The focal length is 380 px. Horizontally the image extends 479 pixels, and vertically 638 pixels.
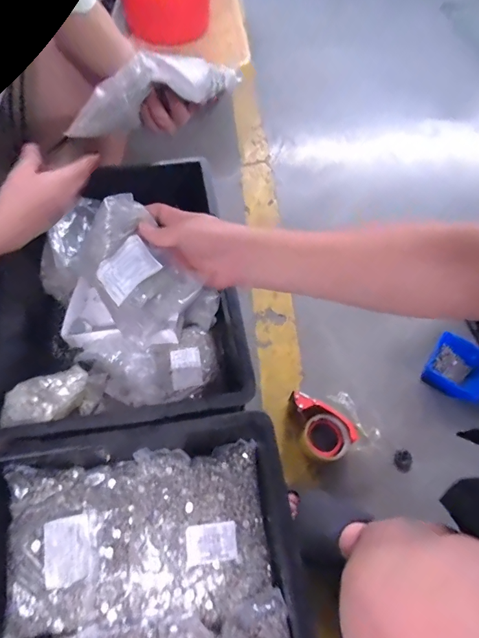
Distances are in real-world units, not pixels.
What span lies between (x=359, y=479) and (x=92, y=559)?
49.7 cm

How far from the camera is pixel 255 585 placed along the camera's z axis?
0.456 m

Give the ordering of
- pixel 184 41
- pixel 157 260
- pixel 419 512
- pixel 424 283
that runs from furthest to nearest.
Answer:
pixel 184 41
pixel 419 512
pixel 157 260
pixel 424 283

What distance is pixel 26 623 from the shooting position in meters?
0.420

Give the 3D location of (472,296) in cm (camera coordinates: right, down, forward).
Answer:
(20.1, -1.9, 33.0)

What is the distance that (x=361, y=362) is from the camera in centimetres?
84.5

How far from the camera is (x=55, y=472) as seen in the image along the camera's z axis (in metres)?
0.492

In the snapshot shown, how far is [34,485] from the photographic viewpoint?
472mm

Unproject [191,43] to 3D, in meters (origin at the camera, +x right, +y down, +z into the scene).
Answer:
(-0.143, -0.825, 1.152)

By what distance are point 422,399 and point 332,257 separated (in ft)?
1.960

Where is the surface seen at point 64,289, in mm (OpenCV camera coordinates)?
(-322, -55, 703)

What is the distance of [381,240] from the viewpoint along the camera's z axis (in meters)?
0.339

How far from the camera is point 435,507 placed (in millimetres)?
725

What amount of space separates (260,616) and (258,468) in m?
0.164

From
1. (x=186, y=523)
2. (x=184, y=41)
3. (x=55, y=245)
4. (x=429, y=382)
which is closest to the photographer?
(x=186, y=523)

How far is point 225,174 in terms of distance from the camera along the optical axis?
3.401ft

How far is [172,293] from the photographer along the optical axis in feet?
1.338

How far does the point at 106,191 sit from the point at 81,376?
1.294 feet

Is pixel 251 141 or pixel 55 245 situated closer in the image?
pixel 55 245

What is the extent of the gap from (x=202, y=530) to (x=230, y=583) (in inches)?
2.69

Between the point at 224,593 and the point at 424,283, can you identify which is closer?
the point at 424,283

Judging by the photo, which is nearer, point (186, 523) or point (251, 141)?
point (186, 523)

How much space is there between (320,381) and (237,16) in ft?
3.628
